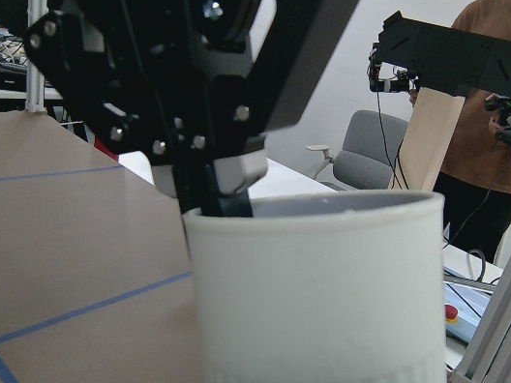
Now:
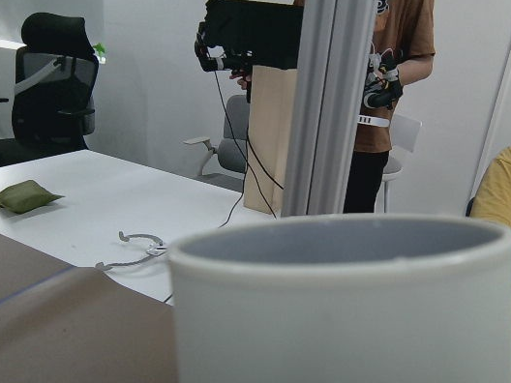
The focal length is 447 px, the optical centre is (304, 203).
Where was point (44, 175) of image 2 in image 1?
hidden
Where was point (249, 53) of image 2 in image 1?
[417, 76]
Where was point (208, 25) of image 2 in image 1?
[381, 44]
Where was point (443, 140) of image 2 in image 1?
out of view
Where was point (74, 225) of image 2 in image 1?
hidden
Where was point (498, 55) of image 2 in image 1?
out of view
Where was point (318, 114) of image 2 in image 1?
out of view
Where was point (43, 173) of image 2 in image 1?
hidden
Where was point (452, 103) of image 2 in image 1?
out of view
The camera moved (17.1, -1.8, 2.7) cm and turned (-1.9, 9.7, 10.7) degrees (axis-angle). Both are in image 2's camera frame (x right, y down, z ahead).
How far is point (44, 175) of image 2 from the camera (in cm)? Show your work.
Same point in image 1: hidden, so can't triangulate
Depth by eye ≈ 134.6 cm
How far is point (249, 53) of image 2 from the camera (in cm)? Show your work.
Same point in image 1: (417, 76)
Lens distortion: small
Corrected for the turn = (417, 76) rotated by (1.9, -9.7, -10.7) degrees = (314, 51)
Shift in x = 314 - 249 = 65 px
Pixels from centre = 314 - 304 = 10 px
Depth = (focal length · move right - pixels from centre · move ahead) / shift = (447 · 17.1 - 10 · 2.7) / 65 = (7643.7 - 27) / 65 = 7616.7 / 65 = 117.2 cm
